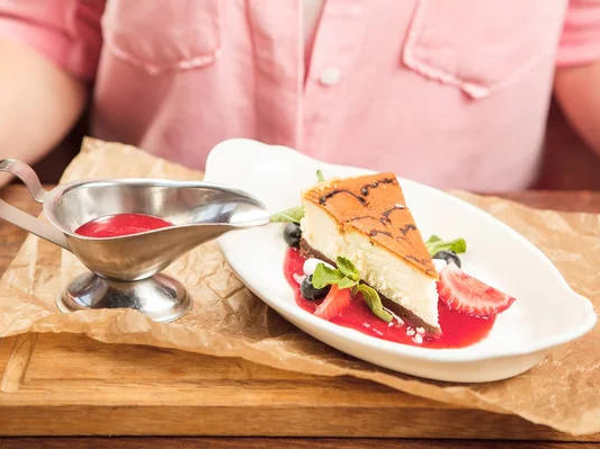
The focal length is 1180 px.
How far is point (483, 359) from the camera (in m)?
0.617
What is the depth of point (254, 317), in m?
0.701
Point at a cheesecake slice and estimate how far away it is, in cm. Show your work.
Location: (374, 242)
Opposite edges: (321, 182), (439, 331)
Span in pixels = √((439 − 321)² + (331 − 182)²) = 190 px
Physical span ≈ 11.5 cm
Depth = focal length × physical span ÷ span in pixels = 1180 × 11.5 ÷ 190 = 71.4 cm
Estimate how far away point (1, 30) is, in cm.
86.7
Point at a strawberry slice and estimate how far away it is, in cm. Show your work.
Location: (471, 294)
Opposite edges: (440, 280), (507, 308)
Span in pixels = √((507 − 440)² + (308 − 280)²) = 73 px
Physical span ≈ 4.3 cm
Depth = focal length × physical span ÷ span in pixels = 1180 × 4.3 ÷ 73 = 69.5 cm
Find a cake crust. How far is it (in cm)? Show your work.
Location: (384, 298)
Opposite edges: (300, 244), (438, 333)
Span in pixels = √((438 − 300)² + (333 − 244)²) = 164 px
Physical span ≈ 9.8 cm
Depth = focal length × physical span ÷ span in pixels = 1180 × 9.8 ÷ 164 = 70.5 cm
